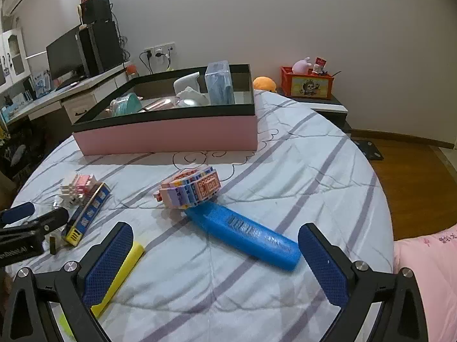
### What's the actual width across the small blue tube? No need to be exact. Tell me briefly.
24mm or so.

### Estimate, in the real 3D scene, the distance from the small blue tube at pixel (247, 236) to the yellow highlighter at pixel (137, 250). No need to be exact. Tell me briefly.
Estimated: 87mm.

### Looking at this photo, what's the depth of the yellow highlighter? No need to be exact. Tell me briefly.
Around 140mm.

